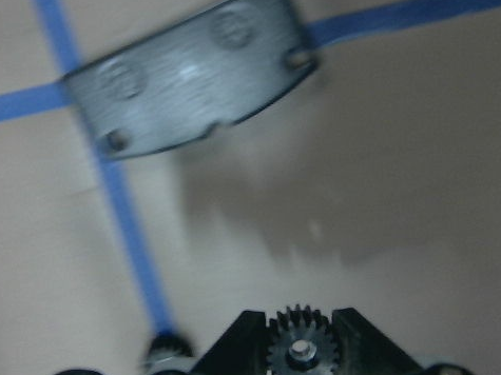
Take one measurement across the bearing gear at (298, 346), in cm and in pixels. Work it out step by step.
True span ≈ 1.8 cm
Edges: (270, 346), (336, 346)
Apparent span = 336 - 270 = 66 px
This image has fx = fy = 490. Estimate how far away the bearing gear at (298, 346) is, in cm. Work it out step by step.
Distance = focal length * true span / apparent span = 490 * 1.8 / 66 = 13.4 cm
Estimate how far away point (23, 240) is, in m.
0.201
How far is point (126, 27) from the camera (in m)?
0.181
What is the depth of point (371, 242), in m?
0.196
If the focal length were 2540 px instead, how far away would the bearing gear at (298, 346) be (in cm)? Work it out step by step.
Distance = focal length * true span / apparent span = 2540 * 1.8 / 66 = 69.3 cm
